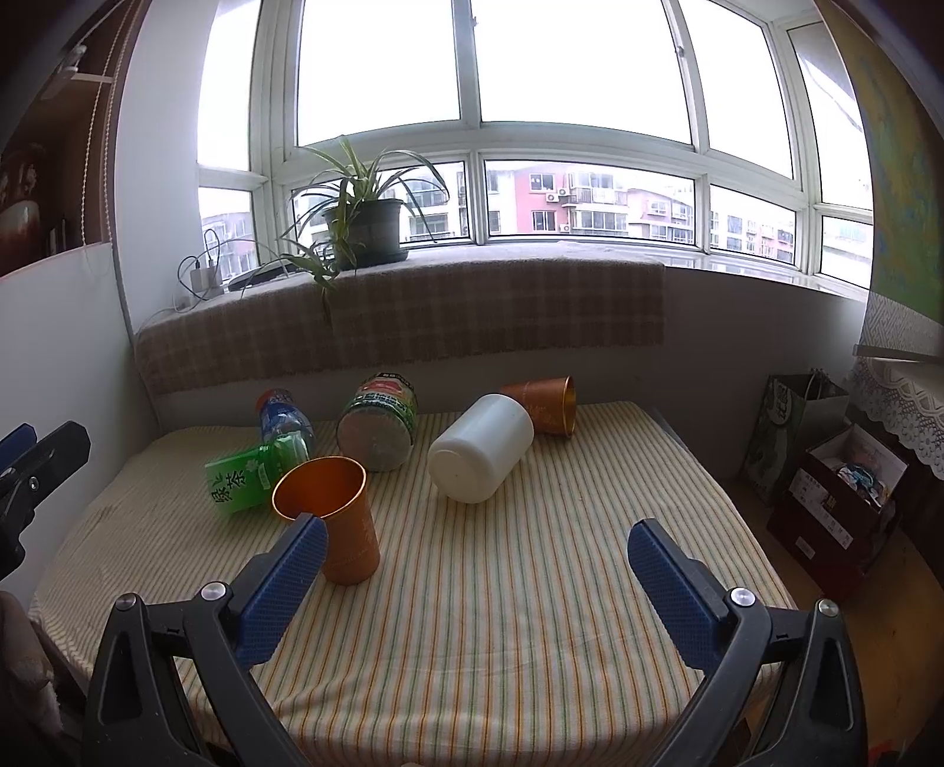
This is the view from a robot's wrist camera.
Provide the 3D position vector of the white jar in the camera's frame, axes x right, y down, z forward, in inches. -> [0.0, 1.7, 12.2]
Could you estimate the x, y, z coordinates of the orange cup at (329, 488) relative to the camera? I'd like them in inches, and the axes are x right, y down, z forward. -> [-4.7, 2.6, 10.8]
